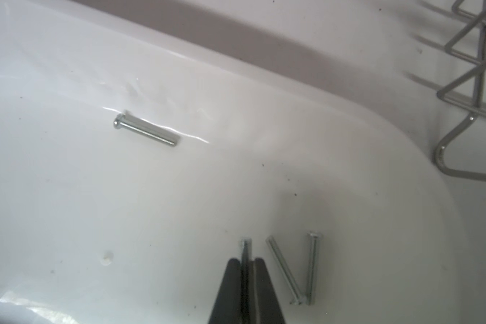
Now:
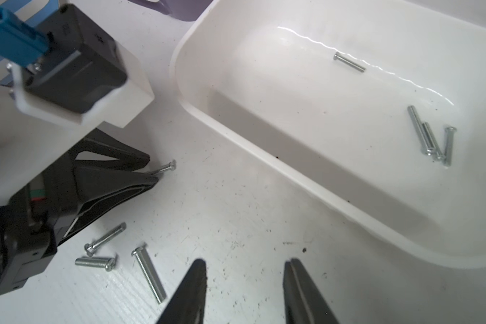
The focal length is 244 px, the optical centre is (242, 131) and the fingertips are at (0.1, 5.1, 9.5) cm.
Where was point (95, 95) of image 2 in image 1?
out of view
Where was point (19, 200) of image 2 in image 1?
out of view
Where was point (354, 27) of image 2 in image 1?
[140, 78]
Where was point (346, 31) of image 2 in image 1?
[127, 84]
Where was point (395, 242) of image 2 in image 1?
out of view
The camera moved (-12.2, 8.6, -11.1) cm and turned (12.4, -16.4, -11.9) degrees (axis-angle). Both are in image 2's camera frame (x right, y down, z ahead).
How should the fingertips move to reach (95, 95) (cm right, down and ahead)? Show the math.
In image 1: out of view, so can't triangulate
Depth ~ 10.7 cm
Right of the camera = (x - centre x) * depth / focal length = (95 - 242) * 10.7 / 244 = -6.4 cm
Down from the camera = (y - centre y) * depth / focal length = (95 - 131) * 10.7 / 244 = -1.6 cm
Offset = (right, down, depth) - fingertips = (-6.4, -1.6, 10.7) - (0.1, 5.1, 9.5) = (-6.5, -6.7, 1.2) cm
Would the fingertips close on that exact spot? no
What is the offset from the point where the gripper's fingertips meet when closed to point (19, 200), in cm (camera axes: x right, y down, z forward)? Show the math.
In image 1: out of view, so can't triangulate
Depth ~ 11.7 cm
Right of the camera ~ -10.8 cm
Down from the camera ~ 3.1 cm
Offset = (right, down, depth) - fingertips = (-10.8, 3.1, 11.7) - (0.1, 5.1, 9.5) = (-10.9, -2.0, 2.2) cm
Would the fingertips close on that exact spot? no
